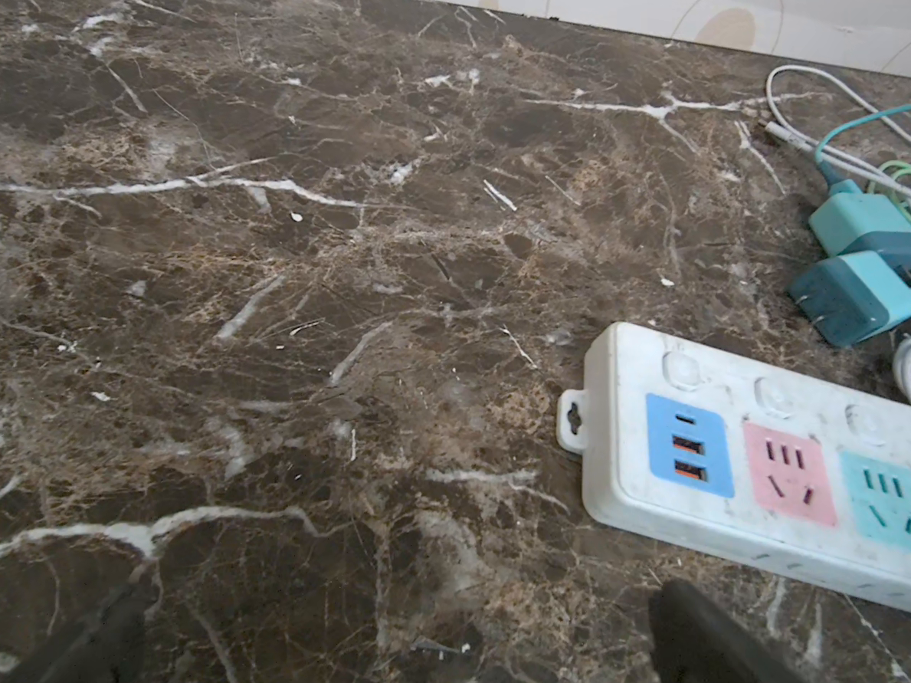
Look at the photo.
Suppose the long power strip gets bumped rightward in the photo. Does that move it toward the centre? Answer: no
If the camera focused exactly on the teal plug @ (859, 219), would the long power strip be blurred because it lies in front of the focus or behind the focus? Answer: in front of the focus
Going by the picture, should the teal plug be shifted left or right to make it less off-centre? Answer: left
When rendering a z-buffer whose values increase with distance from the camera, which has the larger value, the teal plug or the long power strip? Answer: the teal plug
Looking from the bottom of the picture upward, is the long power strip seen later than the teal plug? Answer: no
